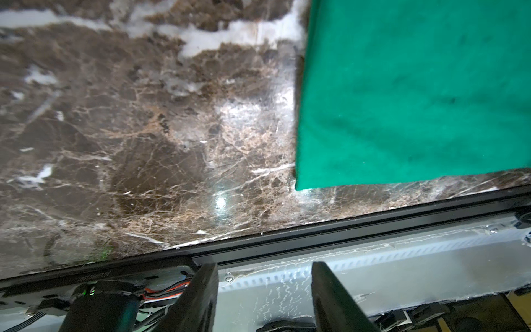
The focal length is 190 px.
Image vertical correction to aim the gripper at the green cloth at column 415, row 99 ... Up.
the green cloth at column 415, row 99 distance along gripper axis ... 2.1 inches.
the green cloth at column 415, row 99 left or right of hand ... Right.
